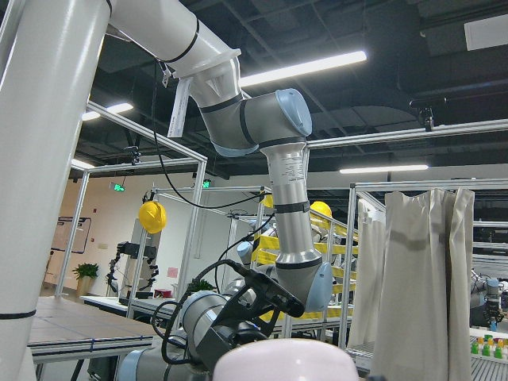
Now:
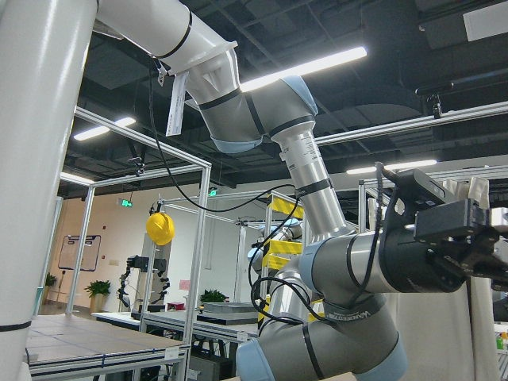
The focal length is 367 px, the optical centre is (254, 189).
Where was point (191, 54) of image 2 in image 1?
[196, 60]
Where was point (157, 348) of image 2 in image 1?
[145, 336]
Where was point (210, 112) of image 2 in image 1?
[211, 116]
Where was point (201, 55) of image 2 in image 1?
[206, 61]
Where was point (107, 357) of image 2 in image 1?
[96, 342]
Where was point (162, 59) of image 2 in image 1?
[168, 63]
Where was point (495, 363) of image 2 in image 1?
[468, 368]
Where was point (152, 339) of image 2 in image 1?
[139, 326]
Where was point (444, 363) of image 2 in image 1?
[419, 364]
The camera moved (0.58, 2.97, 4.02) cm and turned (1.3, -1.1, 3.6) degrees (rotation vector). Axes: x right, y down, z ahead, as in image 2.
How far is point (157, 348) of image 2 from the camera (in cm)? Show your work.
In image 1: (145, 336)
Lens distortion: small
With the camera's turn undone = (145, 336) rotated by (-1.3, 1.1, -3.6) degrees = (161, 351)
Disparity in x = 161 - 157 = 4 px, too small to triangulate
Depth: about 163.0 cm
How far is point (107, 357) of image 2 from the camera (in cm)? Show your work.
In image 1: (96, 342)
Lens distortion: small
With the camera's turn undone = (96, 342) rotated by (-1.3, 1.1, -3.6) degrees = (113, 360)
Disparity in x = 113 - 107 = 6 px, too small to triangulate
Depth: about 143.5 cm
